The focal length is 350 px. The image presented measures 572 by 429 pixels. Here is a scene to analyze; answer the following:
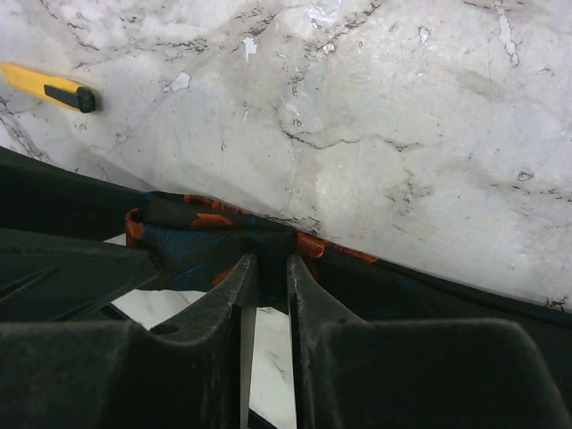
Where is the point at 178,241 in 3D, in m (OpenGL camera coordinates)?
(-0.047, -0.010, -0.148)

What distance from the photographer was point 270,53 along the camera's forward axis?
0.139m

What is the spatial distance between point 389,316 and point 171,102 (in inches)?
5.46

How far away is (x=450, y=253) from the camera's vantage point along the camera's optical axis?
12.3 centimetres

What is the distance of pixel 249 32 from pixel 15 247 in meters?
0.116

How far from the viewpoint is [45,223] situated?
0.161m

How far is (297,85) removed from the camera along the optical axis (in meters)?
0.137

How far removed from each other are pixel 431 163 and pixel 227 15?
10.2 cm

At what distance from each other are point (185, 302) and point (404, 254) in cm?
12.7

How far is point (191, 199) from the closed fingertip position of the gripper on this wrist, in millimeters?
53

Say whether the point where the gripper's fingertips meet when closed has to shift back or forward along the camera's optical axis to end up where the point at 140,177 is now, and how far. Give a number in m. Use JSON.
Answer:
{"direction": "forward", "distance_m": 0.044}

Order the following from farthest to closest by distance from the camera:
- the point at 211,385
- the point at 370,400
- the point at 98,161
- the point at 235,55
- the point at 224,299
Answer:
the point at 98,161 > the point at 235,55 > the point at 224,299 > the point at 211,385 > the point at 370,400

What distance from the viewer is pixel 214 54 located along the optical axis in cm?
15.2

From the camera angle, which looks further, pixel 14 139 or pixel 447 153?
pixel 14 139

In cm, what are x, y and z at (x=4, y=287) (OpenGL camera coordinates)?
(-9.8, -2.4, -12.0)

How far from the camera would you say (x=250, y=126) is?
0.151 meters

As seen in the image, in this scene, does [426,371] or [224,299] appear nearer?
[426,371]

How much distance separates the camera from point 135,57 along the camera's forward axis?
175 millimetres

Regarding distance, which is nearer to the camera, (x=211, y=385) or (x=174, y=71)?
(x=211, y=385)

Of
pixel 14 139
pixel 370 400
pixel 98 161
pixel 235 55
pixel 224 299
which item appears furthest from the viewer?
pixel 14 139

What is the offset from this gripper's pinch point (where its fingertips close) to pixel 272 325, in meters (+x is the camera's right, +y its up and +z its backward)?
(-0.002, -0.033, -0.021)

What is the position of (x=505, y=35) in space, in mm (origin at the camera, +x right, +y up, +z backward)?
(64, 54, -102)

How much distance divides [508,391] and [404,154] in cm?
10.3

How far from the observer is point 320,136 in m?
0.137

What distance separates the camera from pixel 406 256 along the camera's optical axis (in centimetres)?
13.1

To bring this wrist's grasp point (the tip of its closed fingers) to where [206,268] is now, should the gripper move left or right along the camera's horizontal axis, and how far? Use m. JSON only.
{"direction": "left", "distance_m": 0.029}
